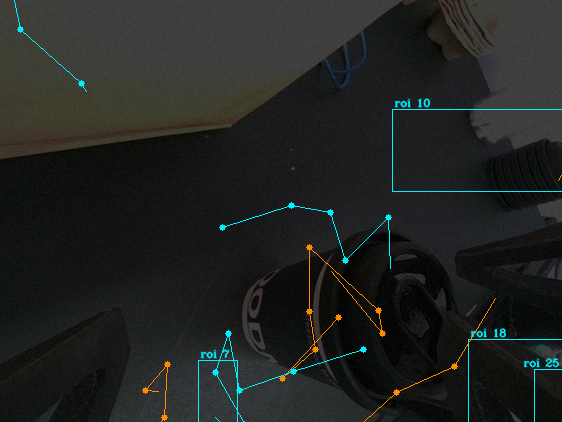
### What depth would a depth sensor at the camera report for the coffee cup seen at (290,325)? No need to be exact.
18 centimeters

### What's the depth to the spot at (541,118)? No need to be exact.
48 centimeters

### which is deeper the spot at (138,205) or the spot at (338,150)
the spot at (338,150)

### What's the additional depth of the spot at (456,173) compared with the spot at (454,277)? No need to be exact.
6 centimeters

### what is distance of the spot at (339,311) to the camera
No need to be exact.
15 centimeters

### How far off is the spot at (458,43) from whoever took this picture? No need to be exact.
49 centimeters

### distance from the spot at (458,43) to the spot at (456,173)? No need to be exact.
20 centimeters

